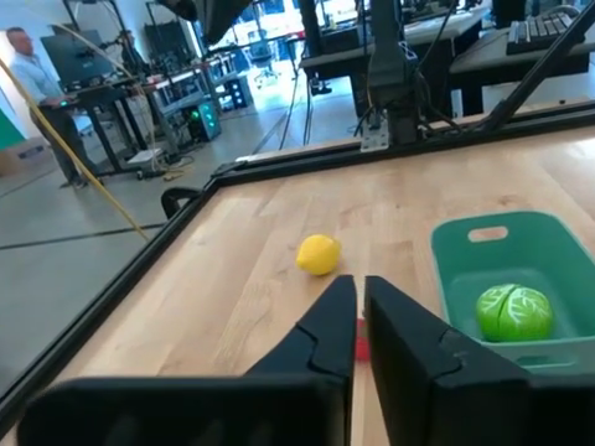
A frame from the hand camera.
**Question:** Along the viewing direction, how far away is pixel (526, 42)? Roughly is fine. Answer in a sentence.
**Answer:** The range from the camera to pixel (526, 42) is 87 cm.

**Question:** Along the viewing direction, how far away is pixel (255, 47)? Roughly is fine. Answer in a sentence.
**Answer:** The range from the camera to pixel (255, 47) is 479 cm.

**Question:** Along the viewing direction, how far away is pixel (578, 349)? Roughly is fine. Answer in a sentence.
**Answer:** The range from the camera to pixel (578, 349) is 21 cm.

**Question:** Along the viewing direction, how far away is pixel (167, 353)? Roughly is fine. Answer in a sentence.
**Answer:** The range from the camera to pixel (167, 353) is 38 cm.

